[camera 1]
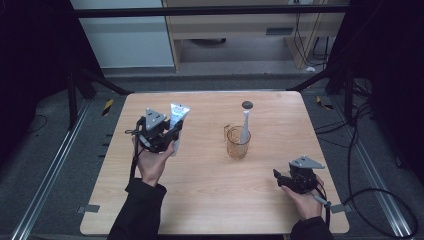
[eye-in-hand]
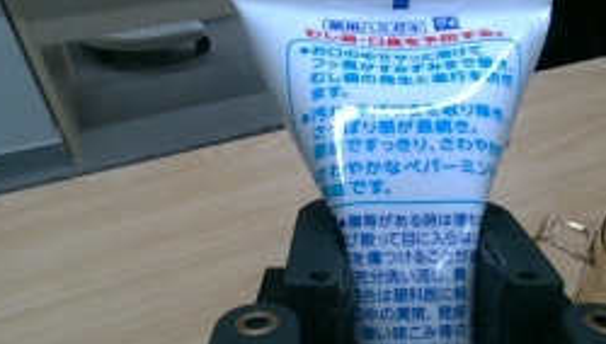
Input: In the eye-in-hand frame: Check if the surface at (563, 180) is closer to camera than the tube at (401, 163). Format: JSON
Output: {"estimate": false}
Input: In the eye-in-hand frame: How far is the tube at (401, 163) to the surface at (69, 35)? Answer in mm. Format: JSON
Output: {"estimate_mm": 1428}
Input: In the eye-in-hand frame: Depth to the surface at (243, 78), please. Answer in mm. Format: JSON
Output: {"estimate_mm": 1835}
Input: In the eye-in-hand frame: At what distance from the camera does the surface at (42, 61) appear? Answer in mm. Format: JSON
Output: {"estimate_mm": 1343}
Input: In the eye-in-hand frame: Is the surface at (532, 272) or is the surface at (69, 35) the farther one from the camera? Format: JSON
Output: {"estimate": "surface at (69, 35)"}
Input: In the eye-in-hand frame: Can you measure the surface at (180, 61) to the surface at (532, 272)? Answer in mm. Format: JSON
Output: {"estimate_mm": 1973}
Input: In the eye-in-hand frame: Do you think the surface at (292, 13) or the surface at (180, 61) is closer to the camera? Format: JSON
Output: {"estimate": "surface at (292, 13)"}
